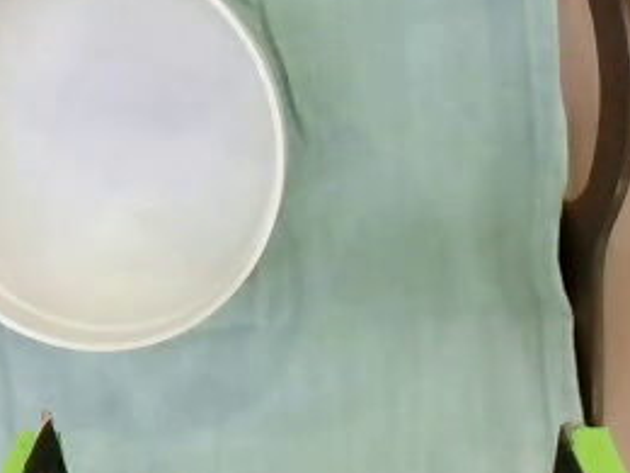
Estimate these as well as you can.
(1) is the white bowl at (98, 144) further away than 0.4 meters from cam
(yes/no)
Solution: no
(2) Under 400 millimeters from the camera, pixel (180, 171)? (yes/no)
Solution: yes
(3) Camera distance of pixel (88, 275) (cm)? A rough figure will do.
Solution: 26 centimeters
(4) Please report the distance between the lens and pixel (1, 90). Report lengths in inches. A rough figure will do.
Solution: 10 inches
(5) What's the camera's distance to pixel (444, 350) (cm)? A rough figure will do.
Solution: 28 centimeters
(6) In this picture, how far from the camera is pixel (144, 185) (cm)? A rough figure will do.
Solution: 28 centimeters
